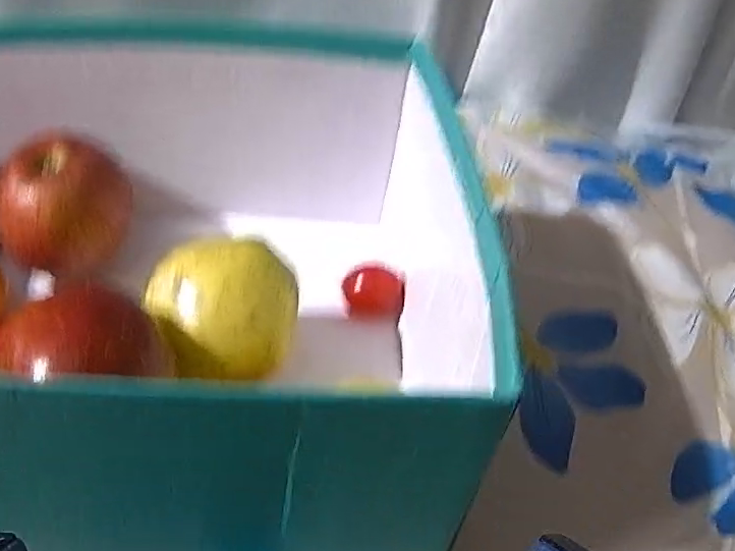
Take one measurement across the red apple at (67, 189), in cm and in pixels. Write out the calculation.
Actual size ~ 6.0 cm
Endpoints: (38, 268), (86, 140)
Size in the image = sqrt((86 - 38)**2 + (268 - 140)**2) = 137 px
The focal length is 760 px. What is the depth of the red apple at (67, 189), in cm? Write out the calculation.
Depth = focal length * actual size / size in the image = 760 * 6.0 / 137 = 33.3 cm
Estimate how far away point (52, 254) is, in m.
0.315
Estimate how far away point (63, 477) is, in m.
0.195
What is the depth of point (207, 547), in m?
0.223
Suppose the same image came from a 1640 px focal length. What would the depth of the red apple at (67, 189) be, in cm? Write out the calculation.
Depth = focal length * actual size / size in the image = 1640 * 6.0 / 137 = 71.8 cm
